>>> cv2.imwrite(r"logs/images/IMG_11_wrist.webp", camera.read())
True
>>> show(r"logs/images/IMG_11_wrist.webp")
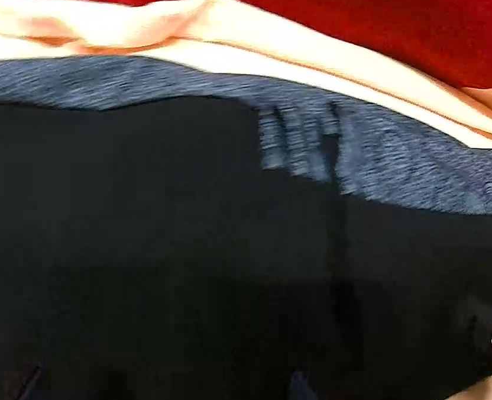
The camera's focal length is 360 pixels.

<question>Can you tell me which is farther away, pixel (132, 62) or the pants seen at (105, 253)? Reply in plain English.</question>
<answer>Measured from the camera, the farther of pixel (132, 62) and the pants seen at (105, 253) is pixel (132, 62).</answer>
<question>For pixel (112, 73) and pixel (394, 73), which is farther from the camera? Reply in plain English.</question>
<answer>Depth comparison of pixel (112, 73) and pixel (394, 73): the farther is pixel (394, 73).</answer>
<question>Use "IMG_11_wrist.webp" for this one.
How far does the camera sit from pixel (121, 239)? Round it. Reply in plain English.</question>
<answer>The depth at pixel (121, 239) is 17 cm.</answer>
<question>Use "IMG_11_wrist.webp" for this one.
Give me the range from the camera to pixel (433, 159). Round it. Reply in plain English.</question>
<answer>From the look of it, pixel (433, 159) is 25 cm from the camera.</answer>
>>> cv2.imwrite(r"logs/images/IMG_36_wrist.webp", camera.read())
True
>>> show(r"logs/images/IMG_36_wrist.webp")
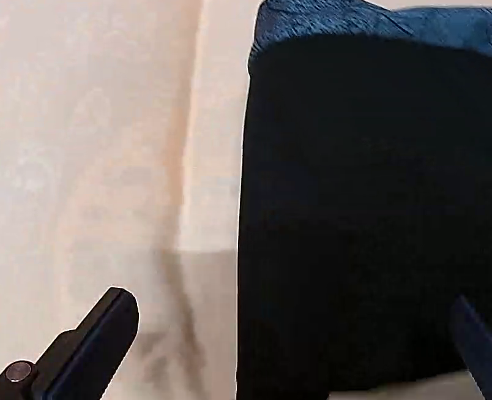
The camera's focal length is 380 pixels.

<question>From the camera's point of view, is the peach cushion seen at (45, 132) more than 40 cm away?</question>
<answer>No.</answer>
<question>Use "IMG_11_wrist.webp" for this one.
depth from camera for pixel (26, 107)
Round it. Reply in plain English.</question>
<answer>Along the camera's viewing axis, pixel (26, 107) is 18 cm out.</answer>
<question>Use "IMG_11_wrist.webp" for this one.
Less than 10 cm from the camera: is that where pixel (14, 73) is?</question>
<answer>No.</answer>
